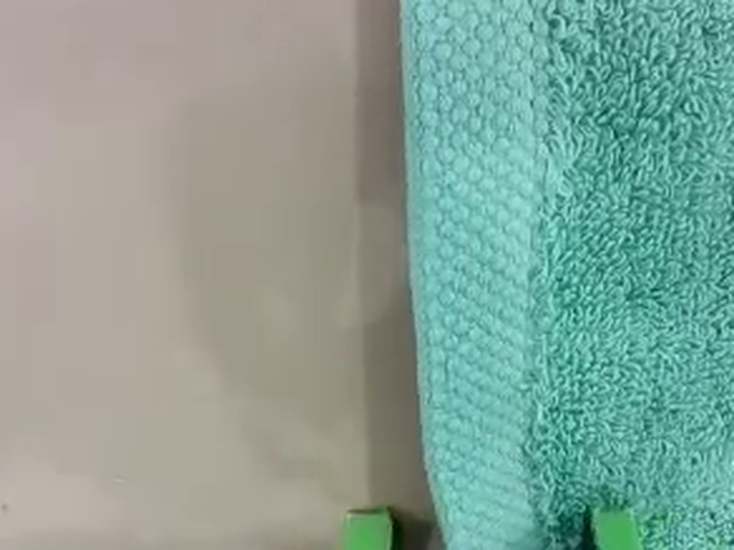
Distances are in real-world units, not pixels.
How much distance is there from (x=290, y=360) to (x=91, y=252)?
34mm

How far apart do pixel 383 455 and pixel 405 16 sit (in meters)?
0.07

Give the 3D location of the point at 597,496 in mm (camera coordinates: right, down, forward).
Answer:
(39, 37, 147)

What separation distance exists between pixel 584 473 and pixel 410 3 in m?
0.08

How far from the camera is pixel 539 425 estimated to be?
142mm

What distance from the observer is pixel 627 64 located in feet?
0.40

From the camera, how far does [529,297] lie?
135 mm

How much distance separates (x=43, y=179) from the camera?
0.419 feet

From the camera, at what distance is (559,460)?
14.4 centimetres

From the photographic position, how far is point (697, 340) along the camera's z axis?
13.9 centimetres

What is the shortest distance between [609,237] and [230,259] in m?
0.06

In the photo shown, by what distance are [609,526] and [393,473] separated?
3.6 centimetres

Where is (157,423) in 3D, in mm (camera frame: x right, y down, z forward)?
(-34, 23, 143)

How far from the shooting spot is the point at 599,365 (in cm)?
14.0

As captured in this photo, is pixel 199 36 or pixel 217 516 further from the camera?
pixel 217 516

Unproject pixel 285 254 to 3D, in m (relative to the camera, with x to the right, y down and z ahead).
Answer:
(-0.012, -0.003, 0.133)

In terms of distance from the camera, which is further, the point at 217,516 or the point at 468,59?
the point at 217,516

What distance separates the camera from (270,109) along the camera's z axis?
125 mm

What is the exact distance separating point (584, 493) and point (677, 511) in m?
0.02

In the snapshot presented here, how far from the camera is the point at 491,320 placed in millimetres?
135
